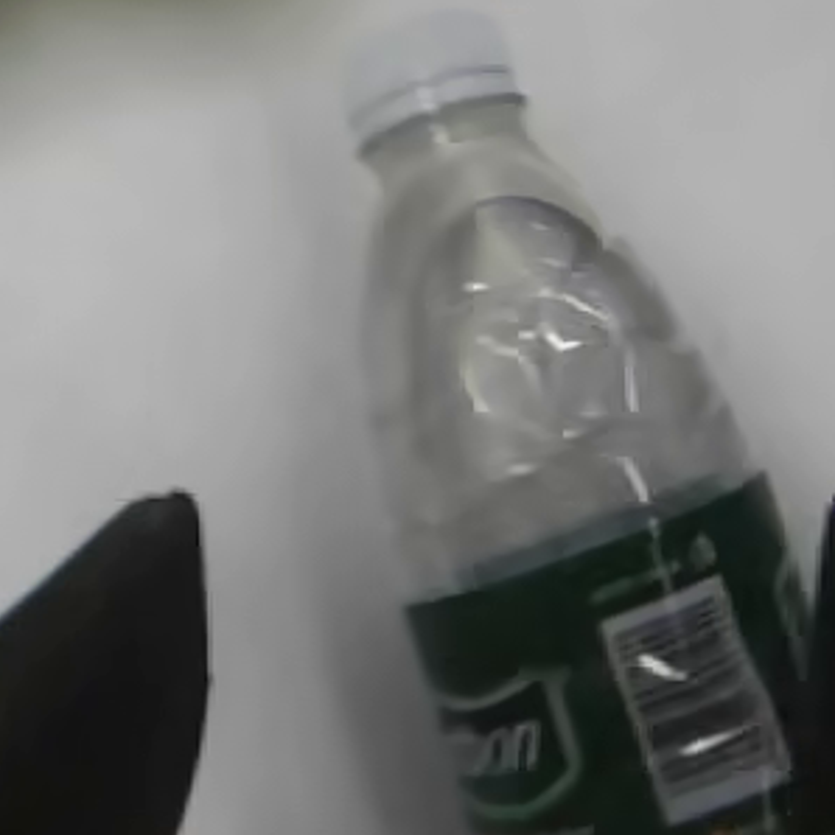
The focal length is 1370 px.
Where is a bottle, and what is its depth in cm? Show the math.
Pixel: (601, 578)
Edge pixels: (394, 526), (747, 462)
Size in pixels = sqrt((747 - 394)^2 + (526 - 462)^2) = 359 px
Real size ≈ 6.1 cm
Distance = focal length * real size / size in pixels = 1370 * 6.1 / 359 = 23.3 cm
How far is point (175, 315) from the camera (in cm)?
26.9
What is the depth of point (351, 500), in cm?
26.4
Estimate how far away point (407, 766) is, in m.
0.256
